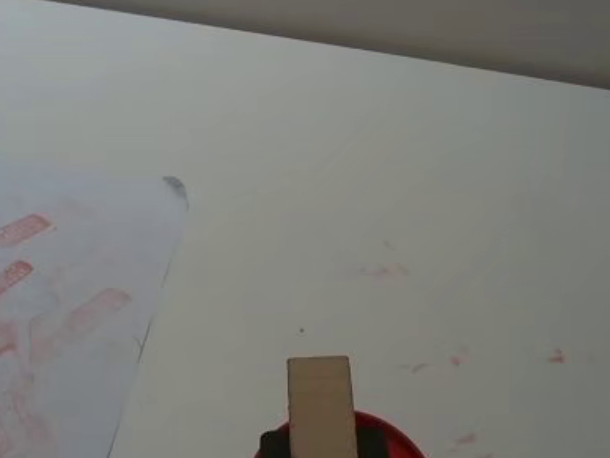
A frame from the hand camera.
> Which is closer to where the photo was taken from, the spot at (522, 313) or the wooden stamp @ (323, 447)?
The wooden stamp @ (323, 447).
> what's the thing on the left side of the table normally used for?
writing, drawing or printing on
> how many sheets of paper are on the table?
there's one sheet of paper.
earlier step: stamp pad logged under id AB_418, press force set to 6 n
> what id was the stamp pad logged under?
the stamp pad was logged under AB_418.
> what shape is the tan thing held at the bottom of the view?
it's a rectangular block shape.
